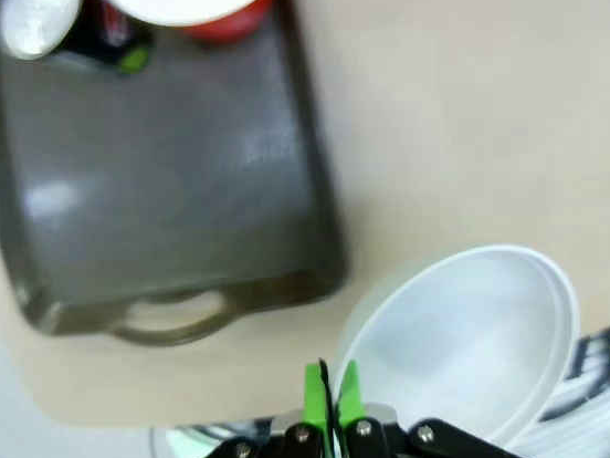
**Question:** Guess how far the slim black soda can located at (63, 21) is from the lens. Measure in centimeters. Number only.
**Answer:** 13.4

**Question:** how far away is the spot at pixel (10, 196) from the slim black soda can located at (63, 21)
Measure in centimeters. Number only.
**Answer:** 17.6

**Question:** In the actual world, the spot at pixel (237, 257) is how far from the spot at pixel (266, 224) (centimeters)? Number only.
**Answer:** 3.2

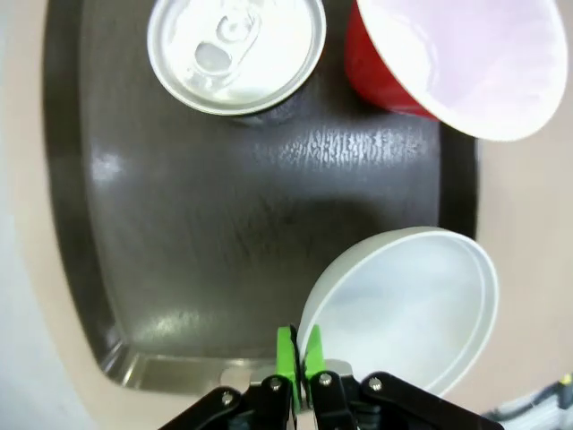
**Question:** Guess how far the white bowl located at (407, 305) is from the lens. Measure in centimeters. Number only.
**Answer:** 15.4

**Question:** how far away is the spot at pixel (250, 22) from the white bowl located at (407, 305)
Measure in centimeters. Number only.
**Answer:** 18.3

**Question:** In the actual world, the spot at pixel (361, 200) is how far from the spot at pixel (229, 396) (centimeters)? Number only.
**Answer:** 16.0

